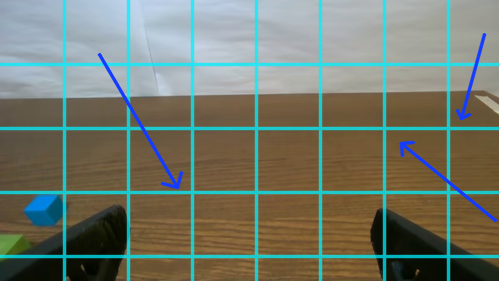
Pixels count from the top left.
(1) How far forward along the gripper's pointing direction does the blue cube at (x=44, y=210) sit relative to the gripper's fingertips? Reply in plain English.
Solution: Around 14.8 cm to go.
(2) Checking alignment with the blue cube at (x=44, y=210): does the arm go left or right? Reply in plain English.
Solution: Hmm, left.
